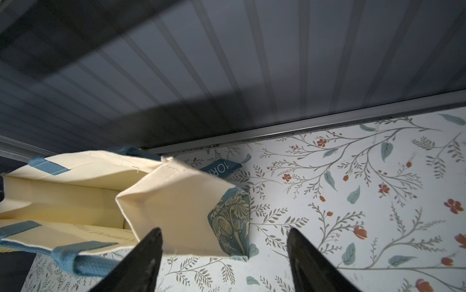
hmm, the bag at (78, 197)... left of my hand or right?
left
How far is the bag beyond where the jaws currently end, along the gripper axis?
17.2 cm
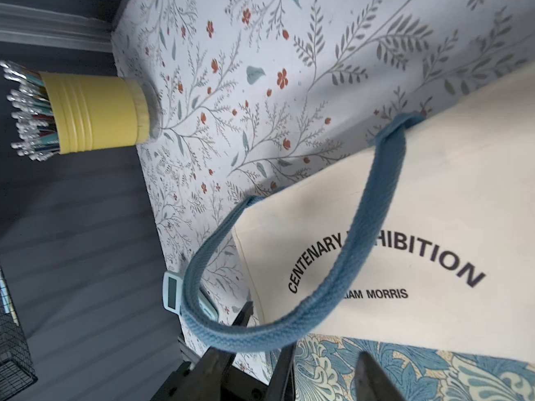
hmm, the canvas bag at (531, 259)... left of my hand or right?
right
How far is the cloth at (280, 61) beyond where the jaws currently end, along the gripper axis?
24.3 cm
